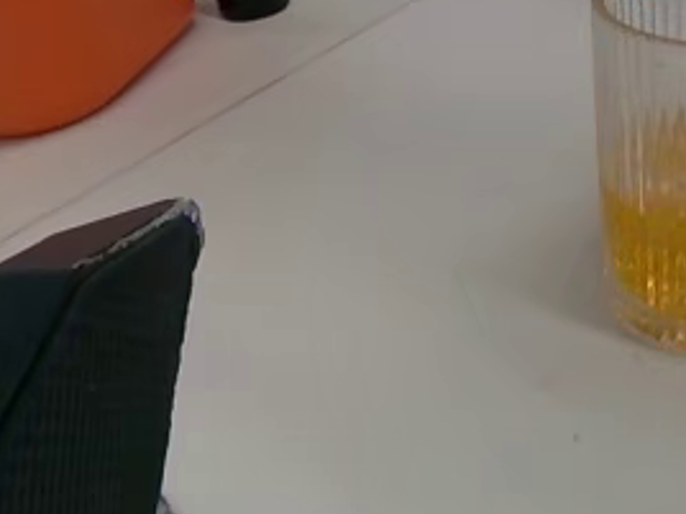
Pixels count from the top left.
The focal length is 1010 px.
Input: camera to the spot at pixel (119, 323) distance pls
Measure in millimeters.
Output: 83 mm.
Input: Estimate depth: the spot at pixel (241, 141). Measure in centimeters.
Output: 40.8 cm.
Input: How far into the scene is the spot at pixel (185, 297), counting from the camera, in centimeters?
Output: 9.9 cm.
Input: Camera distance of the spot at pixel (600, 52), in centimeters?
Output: 24.4 cm.
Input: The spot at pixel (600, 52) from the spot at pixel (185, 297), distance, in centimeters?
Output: 17.4 cm.
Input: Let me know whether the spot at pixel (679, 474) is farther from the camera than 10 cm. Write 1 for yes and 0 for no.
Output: 1
